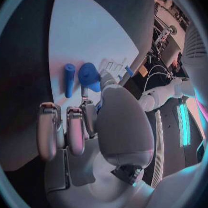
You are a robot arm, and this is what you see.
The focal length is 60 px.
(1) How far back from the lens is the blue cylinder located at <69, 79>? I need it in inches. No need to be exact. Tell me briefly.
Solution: From the viewpoint of this photo, the blue cylinder located at <69, 79> is 3 in away.
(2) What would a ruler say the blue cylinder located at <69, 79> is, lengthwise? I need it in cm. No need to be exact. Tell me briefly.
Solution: The real-world length of the blue cylinder located at <69, 79> comes to approximately 5 cm.
